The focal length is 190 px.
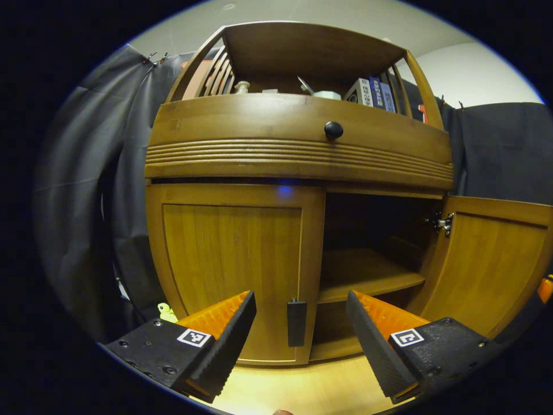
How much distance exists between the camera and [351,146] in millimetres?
222

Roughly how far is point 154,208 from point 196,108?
0.176m

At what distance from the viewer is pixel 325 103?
8.61 inches

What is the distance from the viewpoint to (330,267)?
1.310 ft

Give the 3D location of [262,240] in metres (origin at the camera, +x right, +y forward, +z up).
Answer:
(-0.020, 0.245, -0.050)

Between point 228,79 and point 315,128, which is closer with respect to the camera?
point 315,128

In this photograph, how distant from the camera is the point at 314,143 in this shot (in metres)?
0.222

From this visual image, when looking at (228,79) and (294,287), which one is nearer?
(294,287)

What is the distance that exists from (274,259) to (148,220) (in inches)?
8.14

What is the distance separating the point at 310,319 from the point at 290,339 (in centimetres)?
6.6

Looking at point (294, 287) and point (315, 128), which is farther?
point (294, 287)

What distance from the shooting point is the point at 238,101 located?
0.718 ft

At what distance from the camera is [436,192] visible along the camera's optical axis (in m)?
0.233

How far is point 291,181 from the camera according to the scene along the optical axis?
0.233 meters

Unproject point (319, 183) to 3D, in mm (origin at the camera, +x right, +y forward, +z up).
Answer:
(56, 234, 36)

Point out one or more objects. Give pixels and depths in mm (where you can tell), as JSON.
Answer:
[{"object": "wooden shoe cabinet", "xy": [296, 155], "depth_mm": 222}, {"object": "floor", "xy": [308, 386]}, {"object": "round knob", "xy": [334, 129], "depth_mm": 207}, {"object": "shelf", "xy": [365, 274], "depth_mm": 340}, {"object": "dark upright handle", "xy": [296, 321], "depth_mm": 254}]

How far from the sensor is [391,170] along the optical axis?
0.729 ft

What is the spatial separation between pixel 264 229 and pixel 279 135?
141 mm
